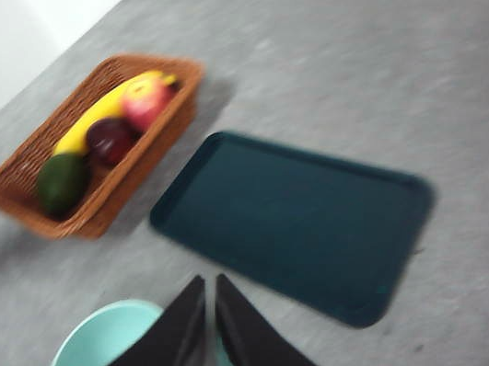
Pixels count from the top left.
How much should the claw move across and up or down to aim at the bowl at pixel (94, 352)? Tell me briefly. Answer: Adjust 10.3 cm left and 20.1 cm down.
Is the dark-green avocado at pixel (61, 182) rightward of where the gripper currently is? Answer: No
Should you shift left or right to be lined up with the maroon fruit at pixel (110, 140)? Tell me briefly. Answer: I'd say left.
how far is the bowl at pixel (94, 352) in front of gripper along the direction its pointing
Tell me briefly. Answer: Around 19.3 cm forward.
left or right of the jaws: the red apple at pixel (145, 105)
Tell me briefly. Answer: Hmm, left.
How much reach is still needed along the approach axis to get level with the red apple at pixel (145, 105)? Tell me briefly. Answer: Close to 41.7 cm.
